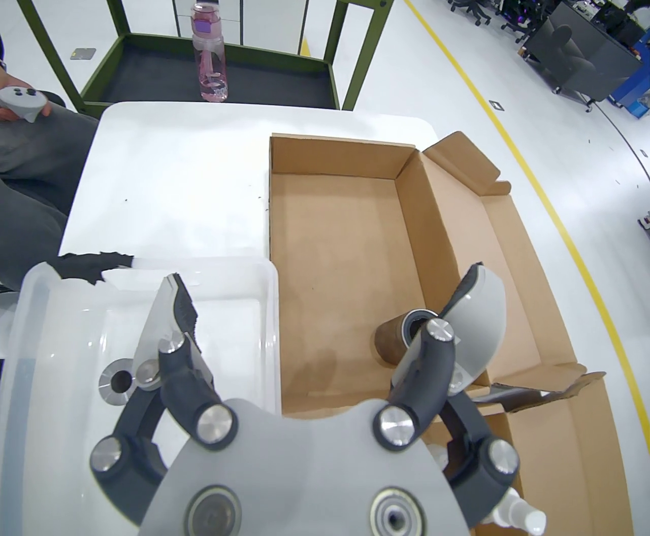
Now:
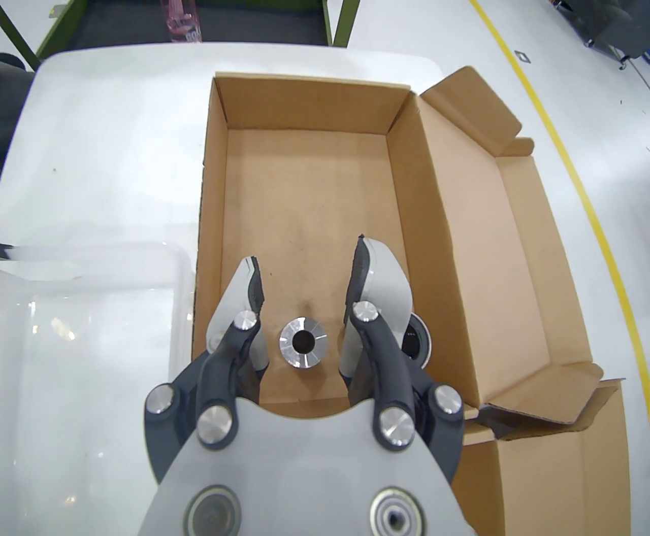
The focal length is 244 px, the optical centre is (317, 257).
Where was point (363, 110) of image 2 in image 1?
[379, 162]
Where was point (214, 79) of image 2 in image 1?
[271, 138]
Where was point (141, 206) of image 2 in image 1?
[204, 233]
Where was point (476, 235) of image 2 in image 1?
[472, 256]
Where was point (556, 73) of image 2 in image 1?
[527, 119]
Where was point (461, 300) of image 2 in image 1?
hidden
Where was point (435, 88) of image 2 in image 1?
[434, 146]
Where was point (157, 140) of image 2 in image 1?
[214, 180]
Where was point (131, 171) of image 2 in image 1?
[194, 205]
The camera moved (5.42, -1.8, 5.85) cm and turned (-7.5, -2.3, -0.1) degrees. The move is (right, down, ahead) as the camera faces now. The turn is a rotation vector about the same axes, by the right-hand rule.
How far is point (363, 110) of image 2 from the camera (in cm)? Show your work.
Same point in image 1: (379, 162)
Lens distortion: small
Corrected for the turn = (379, 162) rotated by (7.5, 2.3, 0.1) degrees = (394, 122)
Shift in x = 394 - 363 = 31 px
Pixels from centre = 394 - 317 = 77 px
Depth = (focal length · move right - pixels from centre · move ahead) / shift = (244 · 5.42 - 77 · 5.85) / 31 = (1322.48 - 450.45) / 31 = 872.03 / 31 = 28.1 cm
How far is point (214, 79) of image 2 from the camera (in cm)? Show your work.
Same point in image 1: (271, 138)
Lens distortion: too large to triangulate
Estimated depth ≈ 23.3 cm
